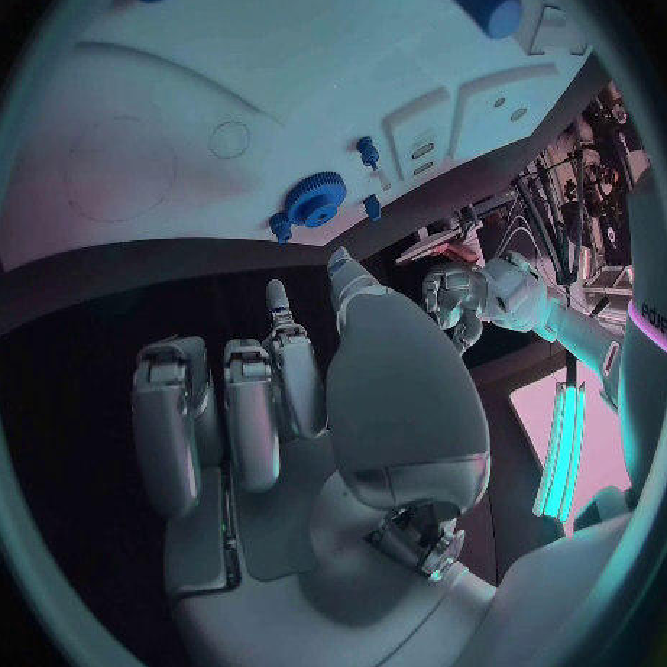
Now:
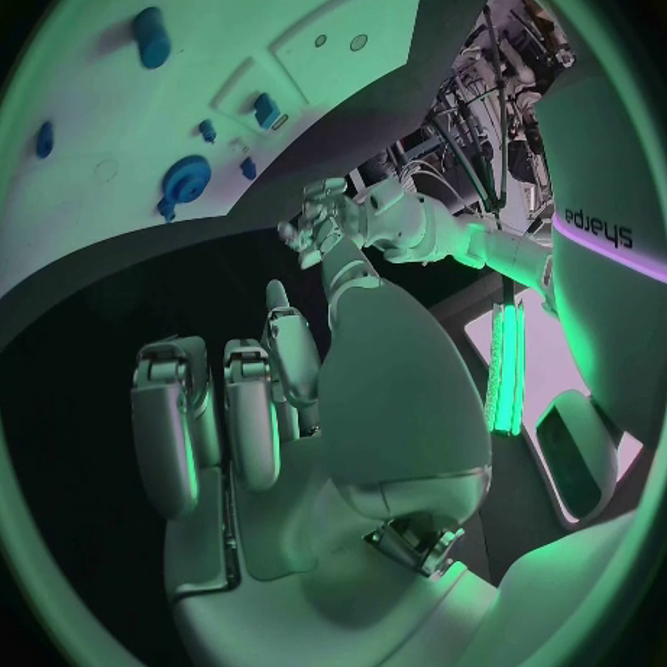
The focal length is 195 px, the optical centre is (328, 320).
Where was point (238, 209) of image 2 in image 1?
[335, 242]
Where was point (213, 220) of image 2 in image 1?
[309, 248]
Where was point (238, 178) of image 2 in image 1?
[356, 212]
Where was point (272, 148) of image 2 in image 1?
[398, 189]
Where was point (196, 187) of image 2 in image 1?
[326, 213]
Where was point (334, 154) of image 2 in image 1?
[434, 205]
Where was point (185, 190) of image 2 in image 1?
[316, 213]
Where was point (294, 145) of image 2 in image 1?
[413, 192]
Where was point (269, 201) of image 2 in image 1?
[361, 240]
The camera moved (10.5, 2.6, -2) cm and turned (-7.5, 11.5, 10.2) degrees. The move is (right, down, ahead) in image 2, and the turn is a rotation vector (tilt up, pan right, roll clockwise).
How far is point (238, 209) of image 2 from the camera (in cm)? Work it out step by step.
Same point in image 1: (335, 242)
Lens distortion: too large to triangulate
Depth ≈ 36.3 cm
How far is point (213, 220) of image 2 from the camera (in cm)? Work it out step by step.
Same point in image 1: (309, 248)
Lens distortion: too large to triangulate
Depth ≈ 32.9 cm
